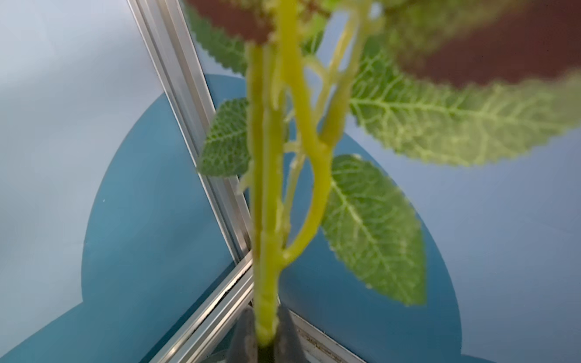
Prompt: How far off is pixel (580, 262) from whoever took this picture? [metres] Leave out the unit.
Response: 0.18

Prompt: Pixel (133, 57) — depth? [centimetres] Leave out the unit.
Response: 26

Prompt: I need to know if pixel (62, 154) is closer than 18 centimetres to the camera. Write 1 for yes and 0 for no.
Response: 0

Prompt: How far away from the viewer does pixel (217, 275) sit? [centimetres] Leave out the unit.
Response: 40

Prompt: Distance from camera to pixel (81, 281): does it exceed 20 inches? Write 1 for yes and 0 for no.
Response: 0

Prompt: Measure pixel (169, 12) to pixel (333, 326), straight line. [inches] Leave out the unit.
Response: 15

